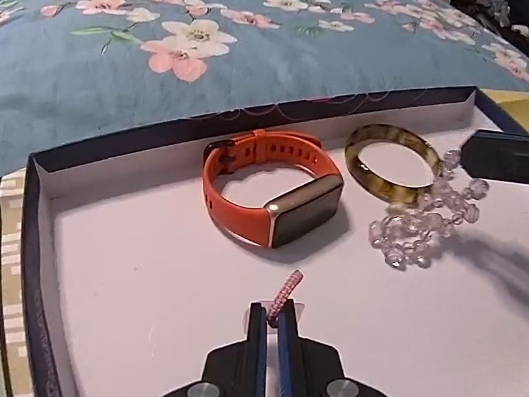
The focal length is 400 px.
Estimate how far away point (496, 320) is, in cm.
16.6
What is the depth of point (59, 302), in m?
0.147
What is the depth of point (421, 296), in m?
0.172
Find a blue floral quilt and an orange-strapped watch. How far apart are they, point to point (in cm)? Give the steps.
Blue floral quilt: pixel (142, 4), depth ≈ 49.6 cm
Orange-strapped watch: pixel (302, 209), depth ≈ 17.1 cm
Gap in the image plane ≈ 35.1 cm
Depth gap = 49.6 − 17.1 = 32.5 cm
Distance = √(gap in the image plane² + depth gap²) = √(35.1² + 32.5²) = 47.8 cm
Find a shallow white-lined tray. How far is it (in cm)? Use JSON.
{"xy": [150, 289], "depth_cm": 15.9}
